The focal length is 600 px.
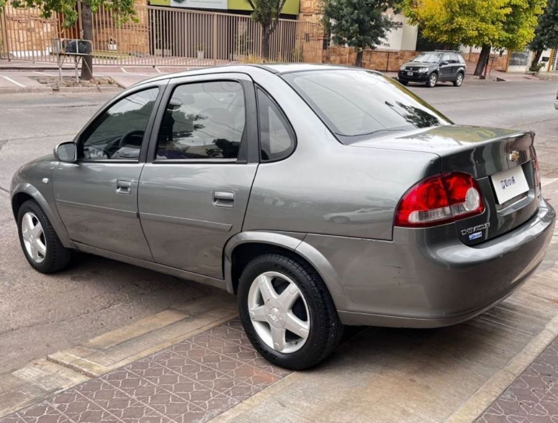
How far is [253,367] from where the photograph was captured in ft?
11.1

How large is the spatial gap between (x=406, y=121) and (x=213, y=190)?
49.9 inches

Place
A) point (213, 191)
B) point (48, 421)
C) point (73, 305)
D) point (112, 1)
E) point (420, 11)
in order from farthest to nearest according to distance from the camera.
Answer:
point (420, 11) > point (112, 1) > point (73, 305) > point (213, 191) > point (48, 421)

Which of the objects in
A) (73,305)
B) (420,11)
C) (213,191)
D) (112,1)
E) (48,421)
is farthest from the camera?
(420,11)

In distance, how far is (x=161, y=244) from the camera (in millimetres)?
3891

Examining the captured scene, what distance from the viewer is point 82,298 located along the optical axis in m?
4.59

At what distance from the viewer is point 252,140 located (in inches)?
135

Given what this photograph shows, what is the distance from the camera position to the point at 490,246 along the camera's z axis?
3.06 meters

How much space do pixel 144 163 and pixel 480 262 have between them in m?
2.22

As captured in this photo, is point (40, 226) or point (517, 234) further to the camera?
point (40, 226)

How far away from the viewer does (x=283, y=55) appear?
31500 mm

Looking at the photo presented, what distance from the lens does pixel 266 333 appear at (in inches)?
135

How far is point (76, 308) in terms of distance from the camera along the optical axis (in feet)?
14.5

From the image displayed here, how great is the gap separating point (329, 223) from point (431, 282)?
570mm

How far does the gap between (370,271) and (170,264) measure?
154 cm

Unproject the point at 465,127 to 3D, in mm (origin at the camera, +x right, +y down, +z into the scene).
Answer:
(1176, -532, 3766)

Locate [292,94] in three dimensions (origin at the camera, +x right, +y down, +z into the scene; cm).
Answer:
(8, -67, 341)

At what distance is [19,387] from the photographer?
328 centimetres

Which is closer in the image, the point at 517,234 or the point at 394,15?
the point at 517,234

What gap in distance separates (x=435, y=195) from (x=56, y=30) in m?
27.0

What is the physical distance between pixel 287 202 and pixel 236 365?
1.01 meters

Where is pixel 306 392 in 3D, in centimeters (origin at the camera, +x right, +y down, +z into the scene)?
(14, 93, 307)

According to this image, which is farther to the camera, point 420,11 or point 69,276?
point 420,11
